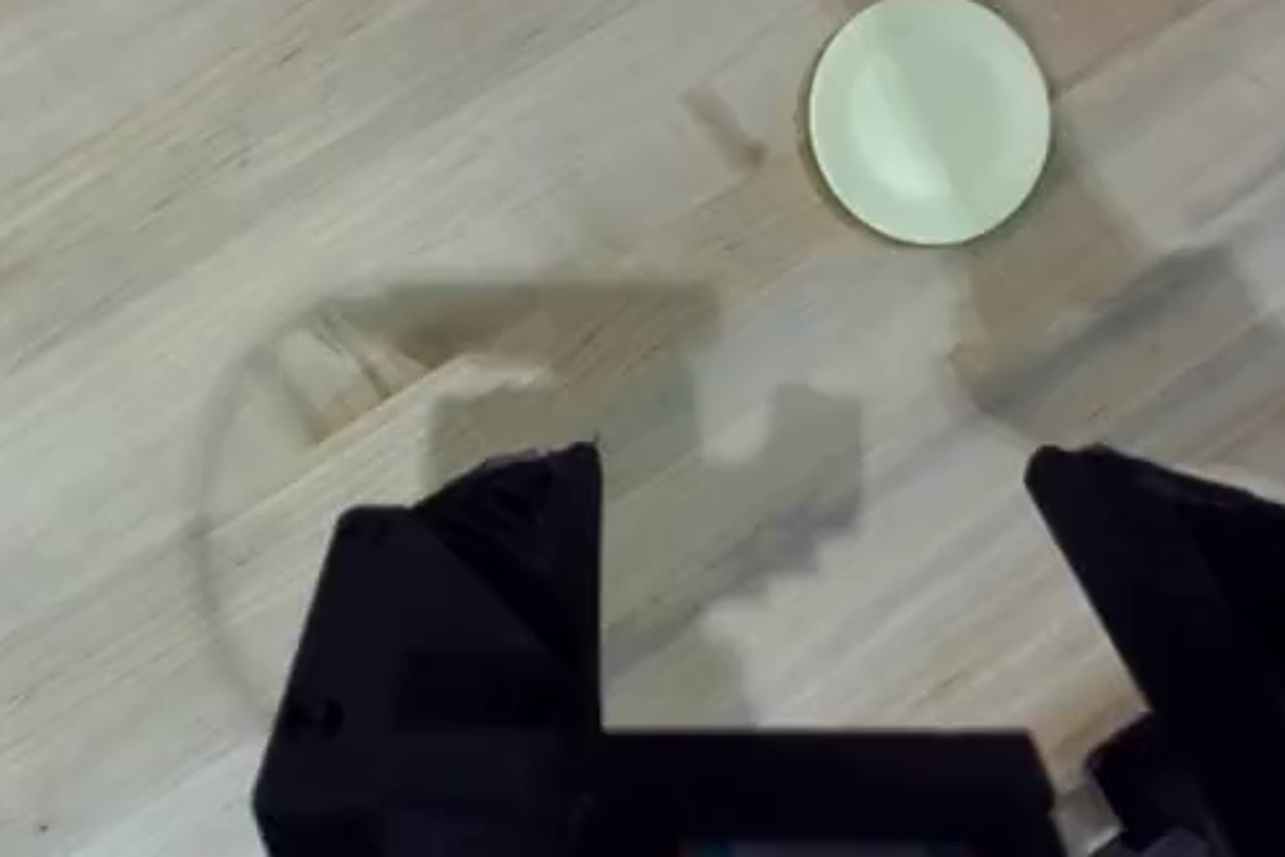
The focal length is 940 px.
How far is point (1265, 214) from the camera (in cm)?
46.0
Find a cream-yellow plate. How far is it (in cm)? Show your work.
Pixel: (930, 89)
Opposite edges: (811, 118), (1050, 118)
Span in pixels = 1050 - 811 = 239 px
True span ≈ 11.2 cm
Distance = focal length · true span / span in pixels = 940 · 11.2 / 239 = 44.1 cm
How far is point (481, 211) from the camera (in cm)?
41.5
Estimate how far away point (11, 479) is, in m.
0.393
